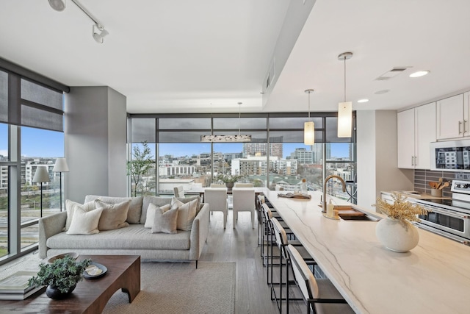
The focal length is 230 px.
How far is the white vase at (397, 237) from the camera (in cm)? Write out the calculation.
Edges: (375, 234), (419, 235)
True size ~ 27.2 cm
Size in the image = sqrt((419 - 375)**2 + (235 - 234)**2) = 44 px
Depth = focal length * true size / size in the image = 230 * 27.2 / 44 = 142.2 cm
